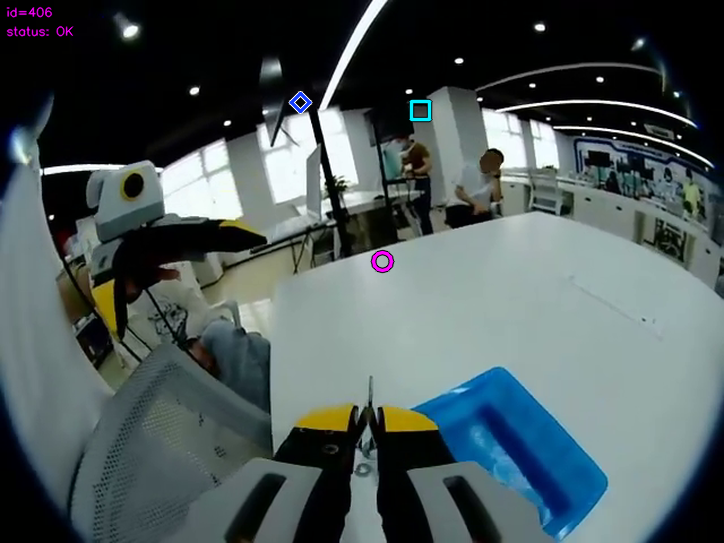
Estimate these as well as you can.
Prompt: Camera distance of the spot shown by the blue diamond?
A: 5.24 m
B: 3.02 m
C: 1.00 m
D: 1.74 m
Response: B: 3.02 m

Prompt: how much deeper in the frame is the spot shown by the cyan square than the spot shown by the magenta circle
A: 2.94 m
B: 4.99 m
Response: A: 2.94 m

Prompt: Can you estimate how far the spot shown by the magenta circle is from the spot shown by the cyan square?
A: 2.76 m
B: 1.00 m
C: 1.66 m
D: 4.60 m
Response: D: 4.60 m

